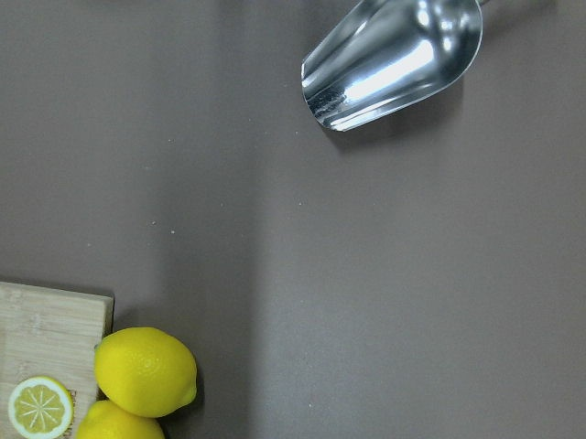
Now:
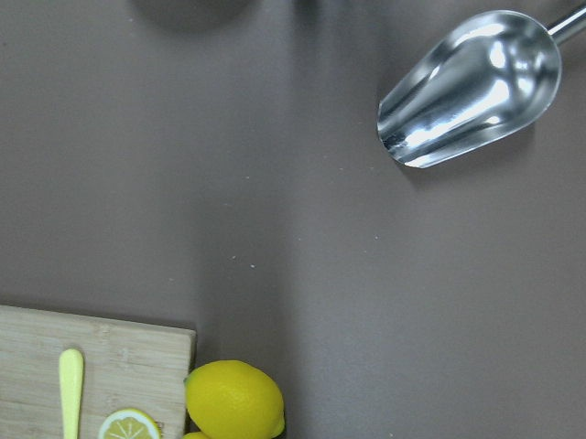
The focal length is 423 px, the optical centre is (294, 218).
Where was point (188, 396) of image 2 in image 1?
[96, 363]
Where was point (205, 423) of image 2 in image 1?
[111, 390]
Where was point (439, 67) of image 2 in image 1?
[366, 22]
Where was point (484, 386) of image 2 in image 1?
[407, 358]
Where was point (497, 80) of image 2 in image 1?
[423, 40]
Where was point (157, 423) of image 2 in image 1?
[69, 391]
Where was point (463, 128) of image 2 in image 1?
[389, 88]
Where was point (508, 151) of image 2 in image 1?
[437, 116]
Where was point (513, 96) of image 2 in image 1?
[438, 56]
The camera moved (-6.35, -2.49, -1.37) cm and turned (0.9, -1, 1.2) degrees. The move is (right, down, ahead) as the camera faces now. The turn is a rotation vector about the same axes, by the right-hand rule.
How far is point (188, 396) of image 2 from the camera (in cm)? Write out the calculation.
In image 1: (96, 363)
Lens distortion: small
Without the rotation = (96, 363) rotated by (-0.9, 1, -1.2) degrees = (107, 373)
Parallax in x = 107 - 188 = -81 px
Pixels from centre = 107 - 294 = -187 px
Depth = (focal length * move right - pixels from centre * move ahead) / parallax = (423 * (-6.35) - (-187) * (-1.37)) / (-81) = (-2686.05 - 256.19) / (-81) = -2942.24 / (-81) = 36.3 cm
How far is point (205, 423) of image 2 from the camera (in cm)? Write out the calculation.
In image 1: (111, 390)
Lens distortion: small
Without the rotation = (111, 390) rotated by (-0.9, 1, -1.2) degrees = (122, 400)
Parallax in x = 122 - 205 = -83 px
Pixels from centre = 122 - 294 = -172 px
Depth = (focal length * move right - pixels from centre * move ahead) / parallax = (423 * (-6.35) - (-172) * (-1.37)) / (-83) = (-2686.05 - 235.64) / (-83) = -2921.69 / (-83) = 35.2 cm
